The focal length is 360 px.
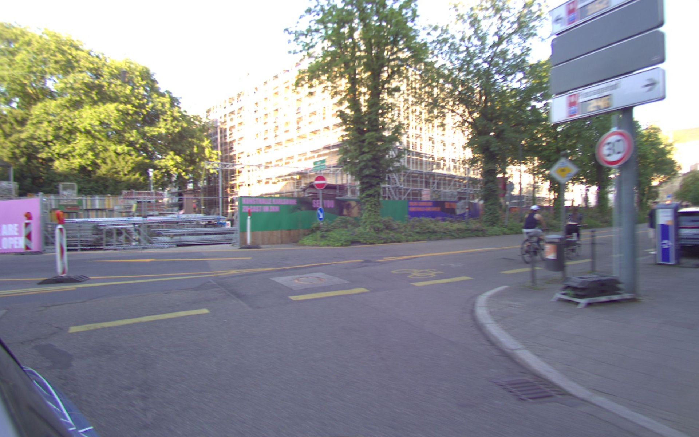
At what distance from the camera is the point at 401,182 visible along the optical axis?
42.5m

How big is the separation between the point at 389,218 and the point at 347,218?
208 cm

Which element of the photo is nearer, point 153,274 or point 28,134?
point 153,274

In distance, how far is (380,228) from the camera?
51.8ft

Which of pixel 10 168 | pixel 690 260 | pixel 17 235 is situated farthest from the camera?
pixel 10 168

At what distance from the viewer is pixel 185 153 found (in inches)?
1734

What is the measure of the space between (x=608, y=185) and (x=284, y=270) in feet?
112

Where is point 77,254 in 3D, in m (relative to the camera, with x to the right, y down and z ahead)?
(-9.45, 1.27, 12.88)

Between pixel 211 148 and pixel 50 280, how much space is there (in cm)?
4595

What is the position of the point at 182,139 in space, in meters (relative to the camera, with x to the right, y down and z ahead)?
(-20.26, -9.45, 45.43)

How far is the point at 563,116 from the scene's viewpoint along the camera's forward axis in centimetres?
694

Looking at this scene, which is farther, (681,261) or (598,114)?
(681,261)

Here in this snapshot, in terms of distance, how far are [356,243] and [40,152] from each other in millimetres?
33813

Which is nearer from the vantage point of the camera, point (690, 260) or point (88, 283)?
point (88, 283)

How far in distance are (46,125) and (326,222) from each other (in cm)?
3192

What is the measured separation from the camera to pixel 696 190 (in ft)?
213

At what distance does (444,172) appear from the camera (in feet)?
156

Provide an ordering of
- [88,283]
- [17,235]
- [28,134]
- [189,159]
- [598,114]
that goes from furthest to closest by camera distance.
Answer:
[189,159] → [28,134] → [17,235] → [88,283] → [598,114]

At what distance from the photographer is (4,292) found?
21.9 feet

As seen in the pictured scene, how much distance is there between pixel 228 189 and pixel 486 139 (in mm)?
44839

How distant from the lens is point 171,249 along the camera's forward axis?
14.3 metres

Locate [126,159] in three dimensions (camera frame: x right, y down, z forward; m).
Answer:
(-22.44, -5.80, 37.44)

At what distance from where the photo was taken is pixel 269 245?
15.7m
